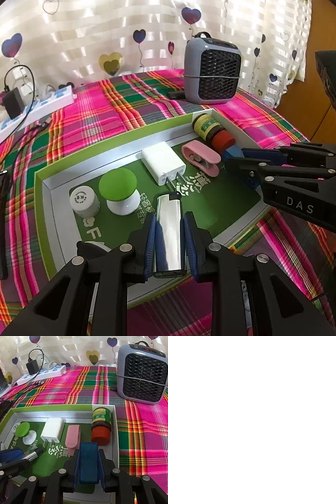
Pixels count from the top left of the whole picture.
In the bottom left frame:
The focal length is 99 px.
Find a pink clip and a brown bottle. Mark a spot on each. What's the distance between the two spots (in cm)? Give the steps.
Pink clip: at (72, 439), depth ~ 13.5 cm
Brown bottle: at (101, 425), depth ~ 13.8 cm
Offset across the image ~ 4.5 cm
Depth offset = 13.8 - 13.5 = 0.3 cm
Straight-line distance = sqrt(offset across the image**2 + depth offset**2) = sqrt(4.5**2 + 0.3**2) = 4.5 cm
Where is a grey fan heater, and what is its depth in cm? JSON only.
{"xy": [143, 374], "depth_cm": 14.7}
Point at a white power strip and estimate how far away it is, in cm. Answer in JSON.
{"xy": [42, 374], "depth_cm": 33.6}
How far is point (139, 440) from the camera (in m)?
0.15
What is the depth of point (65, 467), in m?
0.09
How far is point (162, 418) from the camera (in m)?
0.18
